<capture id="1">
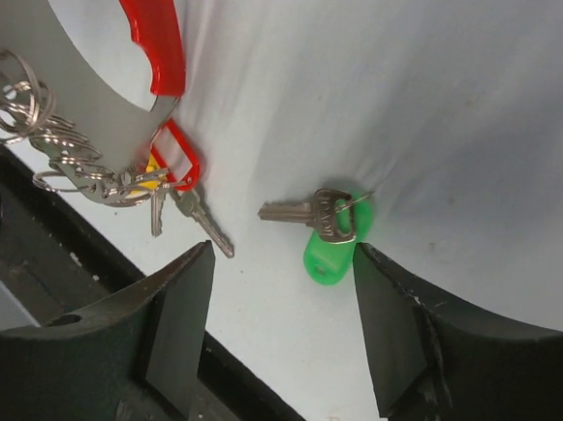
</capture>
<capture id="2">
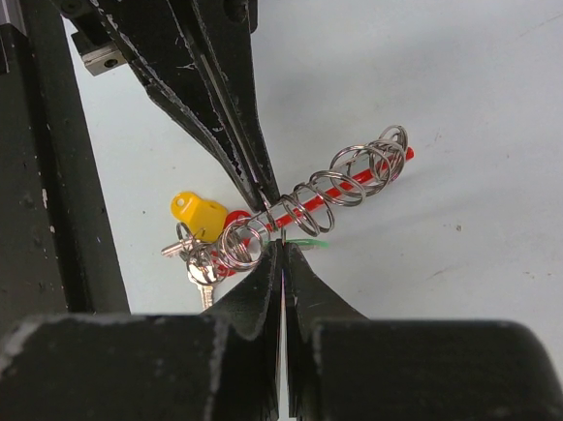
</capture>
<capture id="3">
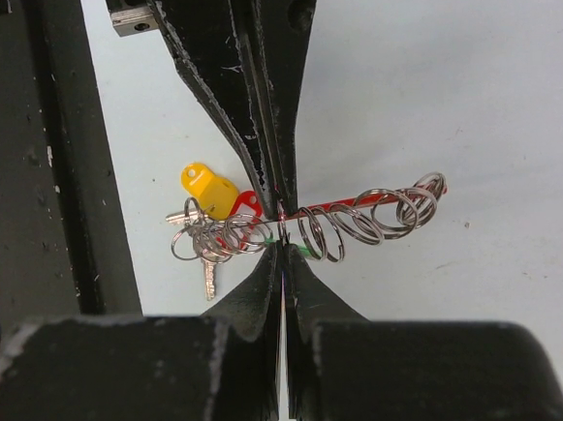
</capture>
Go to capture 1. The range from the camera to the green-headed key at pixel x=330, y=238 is 6.7in.
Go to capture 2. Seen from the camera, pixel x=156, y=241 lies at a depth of 11.1in.
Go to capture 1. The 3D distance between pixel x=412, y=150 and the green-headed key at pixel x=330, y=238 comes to 2.1in.
